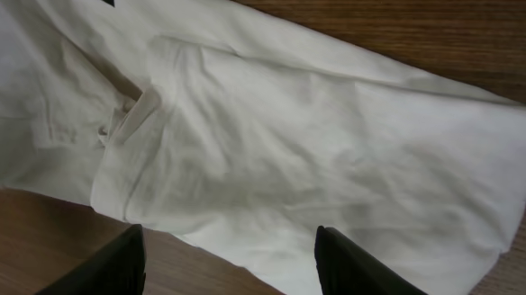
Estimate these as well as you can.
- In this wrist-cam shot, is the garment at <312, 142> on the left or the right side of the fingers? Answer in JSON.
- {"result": "right"}
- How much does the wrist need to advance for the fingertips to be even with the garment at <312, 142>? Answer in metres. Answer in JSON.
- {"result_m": 0.093}
